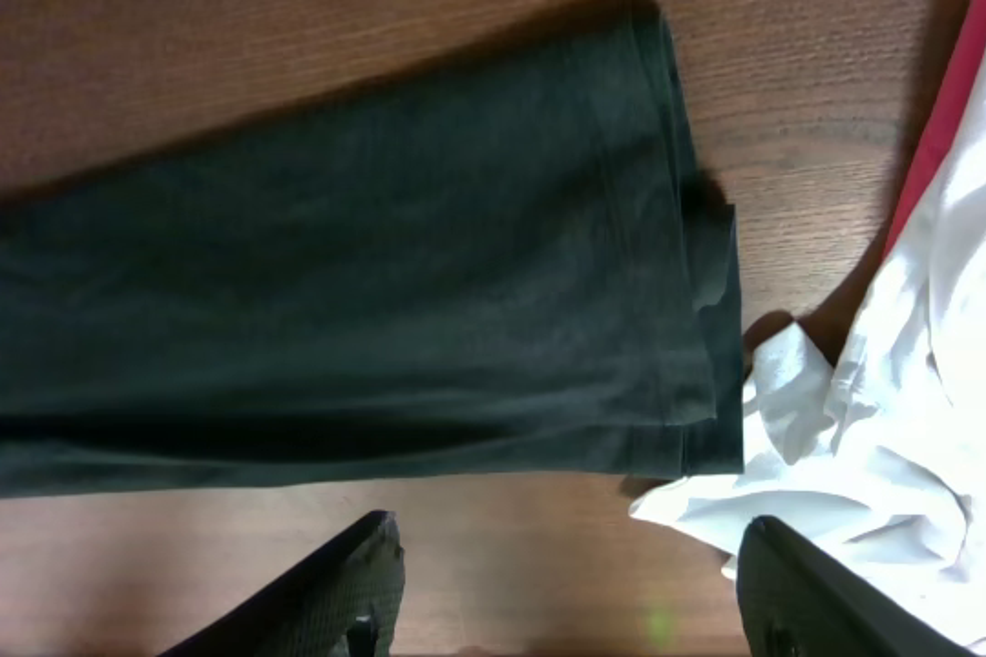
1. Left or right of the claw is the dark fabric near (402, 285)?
left
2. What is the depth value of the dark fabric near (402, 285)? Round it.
0.25 m
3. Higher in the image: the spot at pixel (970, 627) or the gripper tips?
the gripper tips
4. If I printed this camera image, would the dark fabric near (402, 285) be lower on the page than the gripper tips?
no
